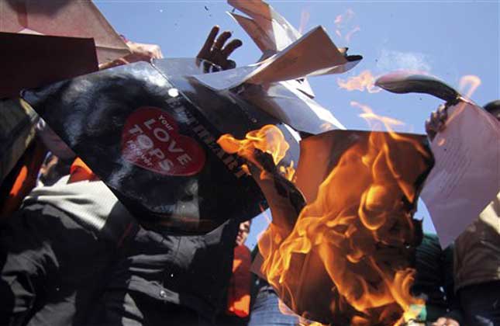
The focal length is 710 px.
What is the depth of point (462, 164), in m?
1.031
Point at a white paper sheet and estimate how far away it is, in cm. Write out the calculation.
Position in the image: (286, 64)
Opposite edges: (199, 81), (339, 51)
Size in pixels = √((339 - 199)² + (81 - 51)²) = 143 px
Physical size ≈ 19.5 cm
Depth = focal length × physical size / size in pixels = 710 × 19.5 / 143 = 96.8 cm
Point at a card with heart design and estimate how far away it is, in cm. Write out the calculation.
Position in the image: (158, 144)
Opposite edges: (28, 91), (265, 205)
Size in pixels = √((265 - 28)² + (205 - 91)²) = 263 px
Physical size ≈ 37.9 cm
Depth = focal length × physical size / size in pixels = 710 × 37.9 / 263 = 102.3 cm
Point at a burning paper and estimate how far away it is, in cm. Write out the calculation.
Position in the image: (456, 154)
Opposite edges: (439, 80), (469, 224)
Size in pixels = √((469 - 439)² + (224 - 80)²) = 147 px
Physical size ≈ 21.6 cm
Depth = focal length × physical size / size in pixels = 710 × 21.6 / 147 = 104.3 cm
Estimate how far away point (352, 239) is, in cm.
93.8
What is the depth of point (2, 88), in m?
1.085
